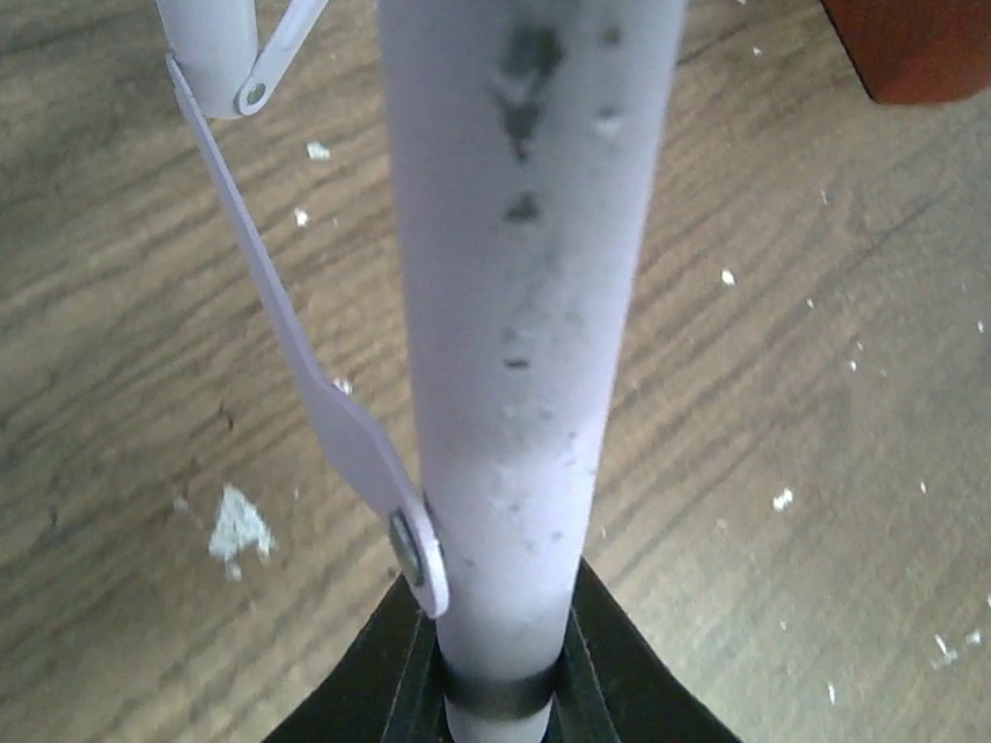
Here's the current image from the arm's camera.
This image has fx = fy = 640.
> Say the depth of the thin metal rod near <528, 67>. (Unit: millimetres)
That's 30 mm.
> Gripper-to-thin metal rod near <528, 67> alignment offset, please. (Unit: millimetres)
1 mm right and 71 mm up to line up with the thin metal rod near <528, 67>.
